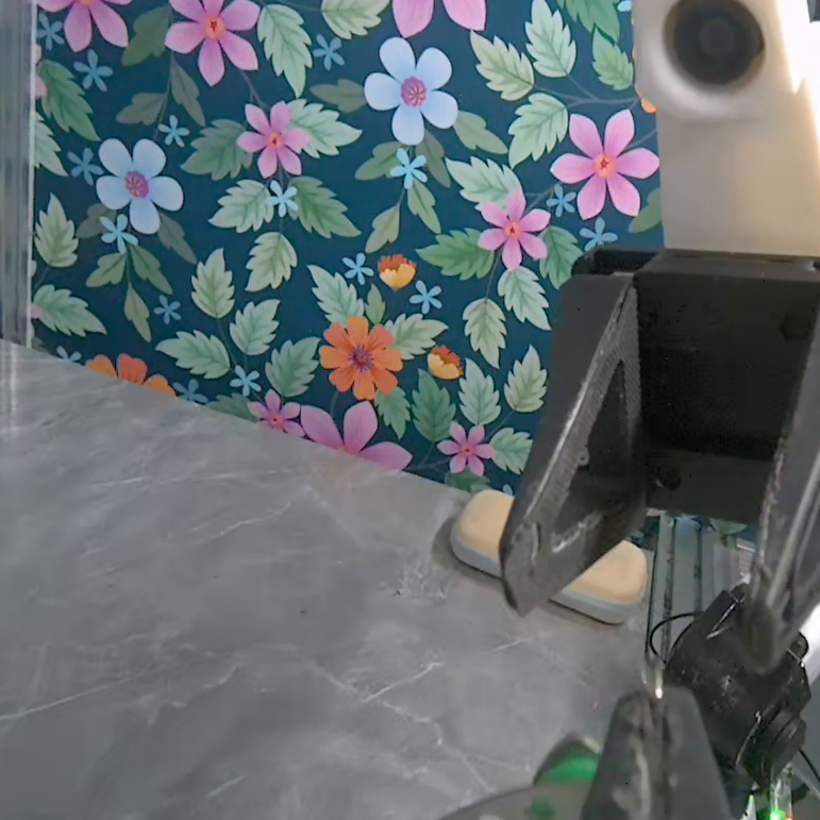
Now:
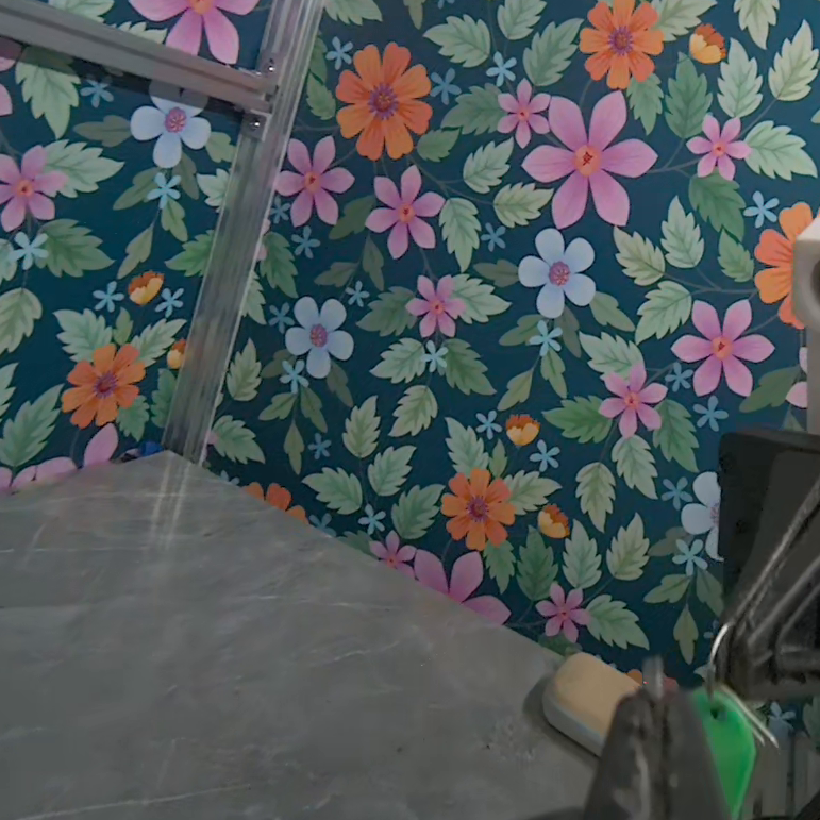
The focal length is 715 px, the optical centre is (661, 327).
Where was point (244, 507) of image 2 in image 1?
[90, 386]
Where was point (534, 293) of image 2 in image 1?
[387, 116]
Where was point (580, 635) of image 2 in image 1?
[486, 468]
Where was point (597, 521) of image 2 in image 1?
[490, 357]
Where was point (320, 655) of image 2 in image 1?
[202, 531]
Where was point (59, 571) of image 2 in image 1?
out of view
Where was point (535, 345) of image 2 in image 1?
[397, 176]
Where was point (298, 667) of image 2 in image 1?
[178, 547]
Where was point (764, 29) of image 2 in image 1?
out of view
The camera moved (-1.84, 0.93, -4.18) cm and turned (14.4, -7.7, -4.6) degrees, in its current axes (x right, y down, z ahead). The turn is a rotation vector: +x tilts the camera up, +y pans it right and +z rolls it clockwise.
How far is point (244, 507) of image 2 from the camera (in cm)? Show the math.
Same point in image 1: (90, 386)
Lens distortion: small, but non-square pixels can throw off triangulation
Depth by eye ≈ 76.1 cm
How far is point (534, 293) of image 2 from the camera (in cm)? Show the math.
Same point in image 1: (387, 116)
Lens distortion: small, but non-square pixels can throw off triangulation
Depth by eye ≈ 78.1 cm
